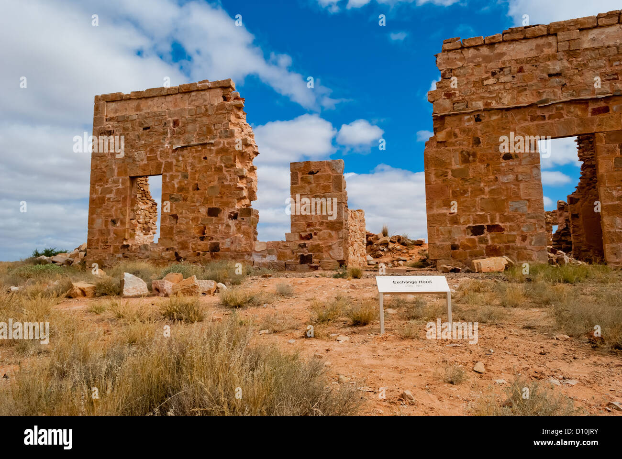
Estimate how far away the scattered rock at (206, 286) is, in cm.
732.4
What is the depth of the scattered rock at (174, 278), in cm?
782.8
